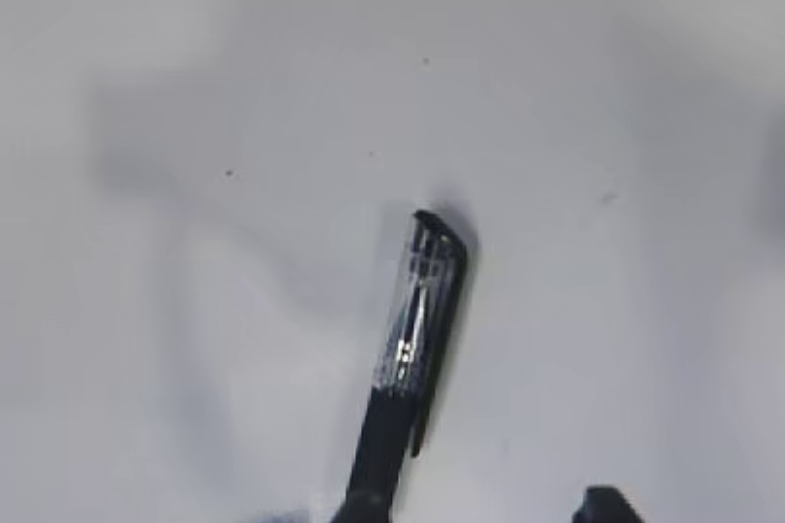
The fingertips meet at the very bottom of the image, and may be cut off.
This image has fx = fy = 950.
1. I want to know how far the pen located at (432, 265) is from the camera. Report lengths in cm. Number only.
19.0
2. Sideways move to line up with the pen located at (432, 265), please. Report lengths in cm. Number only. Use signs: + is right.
-0.7
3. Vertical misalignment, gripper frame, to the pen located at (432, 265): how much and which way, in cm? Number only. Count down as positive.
-0.4
